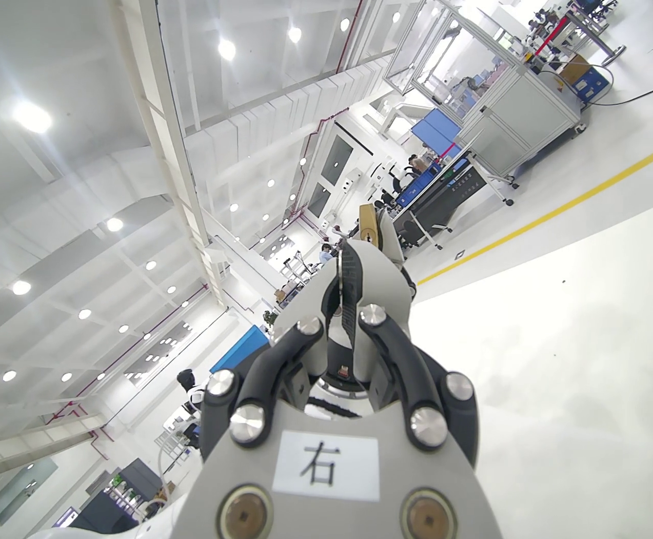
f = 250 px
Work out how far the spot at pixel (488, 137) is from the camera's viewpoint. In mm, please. 2191
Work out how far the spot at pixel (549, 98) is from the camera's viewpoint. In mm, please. 1749
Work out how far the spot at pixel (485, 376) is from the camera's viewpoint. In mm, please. 338
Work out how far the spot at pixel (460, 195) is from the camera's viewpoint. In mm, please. 2439
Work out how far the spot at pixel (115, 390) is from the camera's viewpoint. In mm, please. 5289
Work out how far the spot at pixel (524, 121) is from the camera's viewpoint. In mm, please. 1950
